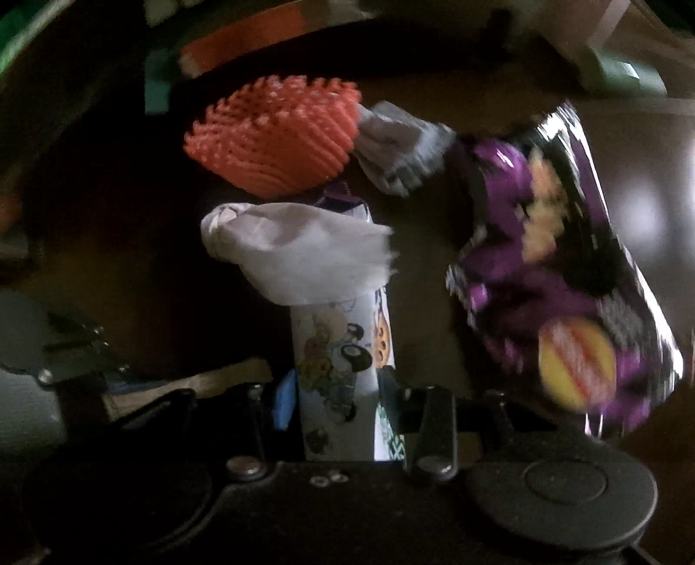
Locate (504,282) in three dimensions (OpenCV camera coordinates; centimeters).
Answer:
(10.3, -1.0, 18.5)

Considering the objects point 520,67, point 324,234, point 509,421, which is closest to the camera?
point 509,421

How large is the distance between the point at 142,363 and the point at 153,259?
0.084m

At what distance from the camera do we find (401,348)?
7.94 inches

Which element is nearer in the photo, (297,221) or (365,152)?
(297,221)

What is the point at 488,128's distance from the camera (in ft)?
0.704

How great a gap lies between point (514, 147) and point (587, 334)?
0.408ft

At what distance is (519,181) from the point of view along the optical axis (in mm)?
169

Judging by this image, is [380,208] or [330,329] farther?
[380,208]

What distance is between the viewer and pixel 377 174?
0.202 metres

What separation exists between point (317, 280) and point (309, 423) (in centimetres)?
5.6

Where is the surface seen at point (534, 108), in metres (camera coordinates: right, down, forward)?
(0.172, -0.168, 0.212)

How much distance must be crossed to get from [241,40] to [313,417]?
22.6 cm

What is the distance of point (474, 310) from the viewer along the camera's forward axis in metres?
0.194

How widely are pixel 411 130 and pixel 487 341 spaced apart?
5.56 inches

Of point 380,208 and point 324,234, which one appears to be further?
point 380,208

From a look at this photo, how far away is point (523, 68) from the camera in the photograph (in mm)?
217

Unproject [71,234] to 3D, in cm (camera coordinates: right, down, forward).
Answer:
(-28.3, -6.7, 24.6)

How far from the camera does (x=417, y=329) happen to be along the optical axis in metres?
0.202

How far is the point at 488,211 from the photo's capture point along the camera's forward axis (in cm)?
17.6

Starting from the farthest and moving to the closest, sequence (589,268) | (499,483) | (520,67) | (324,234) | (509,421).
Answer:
(520,67) → (589,268) → (324,234) → (509,421) → (499,483)

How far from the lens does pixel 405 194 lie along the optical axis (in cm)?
21.0

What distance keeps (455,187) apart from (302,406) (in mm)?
176
